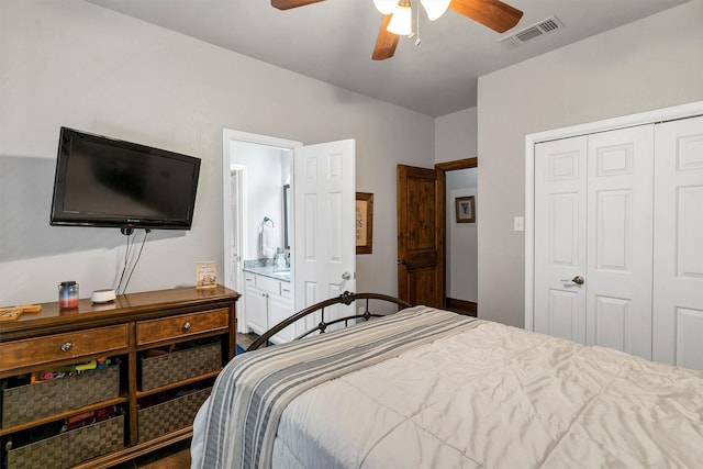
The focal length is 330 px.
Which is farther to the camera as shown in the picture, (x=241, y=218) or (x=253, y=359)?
(x=241, y=218)

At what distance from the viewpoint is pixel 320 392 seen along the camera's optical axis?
3.69 feet

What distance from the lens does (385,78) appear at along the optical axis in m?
3.25

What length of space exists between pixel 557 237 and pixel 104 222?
327 cm

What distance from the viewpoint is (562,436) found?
916mm

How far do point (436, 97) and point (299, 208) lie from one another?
2.00 metres

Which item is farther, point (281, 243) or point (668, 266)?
point (281, 243)

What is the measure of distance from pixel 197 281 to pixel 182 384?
0.69 m

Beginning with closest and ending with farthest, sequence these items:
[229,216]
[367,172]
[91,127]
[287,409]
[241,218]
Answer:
[287,409] → [91,127] → [229,216] → [367,172] → [241,218]

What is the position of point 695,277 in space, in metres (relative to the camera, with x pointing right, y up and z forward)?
(2.26, -0.28, 2.19)

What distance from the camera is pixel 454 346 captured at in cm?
157

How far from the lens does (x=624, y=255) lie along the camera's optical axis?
8.09 feet

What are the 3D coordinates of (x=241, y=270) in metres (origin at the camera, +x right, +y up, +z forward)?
(-1.50, -0.49, 4.54)

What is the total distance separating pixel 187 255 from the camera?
2527mm

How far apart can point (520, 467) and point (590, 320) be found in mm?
2349

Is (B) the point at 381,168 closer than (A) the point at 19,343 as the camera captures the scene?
No

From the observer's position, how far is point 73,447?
1729 millimetres

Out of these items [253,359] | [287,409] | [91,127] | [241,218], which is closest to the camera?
[287,409]

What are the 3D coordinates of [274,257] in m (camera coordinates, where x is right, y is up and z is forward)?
(-1.07, -0.32, 4.62)

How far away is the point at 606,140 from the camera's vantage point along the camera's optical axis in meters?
2.53

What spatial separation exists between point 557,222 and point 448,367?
2056 millimetres

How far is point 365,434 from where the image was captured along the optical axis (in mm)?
935

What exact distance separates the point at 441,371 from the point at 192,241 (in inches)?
80.9
